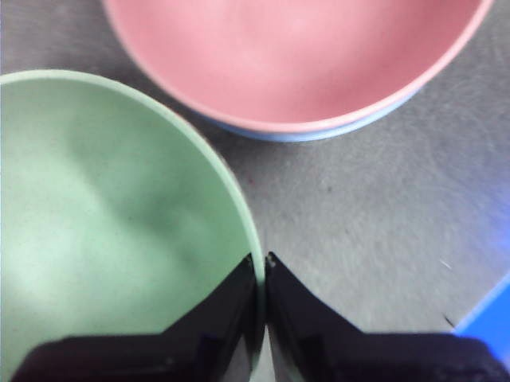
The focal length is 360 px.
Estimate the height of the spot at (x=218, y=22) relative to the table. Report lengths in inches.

About 1.3 inches

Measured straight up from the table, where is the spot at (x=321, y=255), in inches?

About 0.0 inches

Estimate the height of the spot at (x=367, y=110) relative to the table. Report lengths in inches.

About 3.1 inches

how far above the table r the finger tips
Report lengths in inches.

About 4.0 inches

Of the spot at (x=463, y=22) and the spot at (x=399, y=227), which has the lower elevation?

The spot at (x=399, y=227)

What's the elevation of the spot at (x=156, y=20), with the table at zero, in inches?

About 2.9 inches

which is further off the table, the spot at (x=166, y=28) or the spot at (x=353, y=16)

The spot at (x=166, y=28)

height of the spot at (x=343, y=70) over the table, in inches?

About 1.0 inches

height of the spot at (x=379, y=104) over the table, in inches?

About 3.2 inches

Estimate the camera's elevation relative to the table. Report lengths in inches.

About 9.2 inches

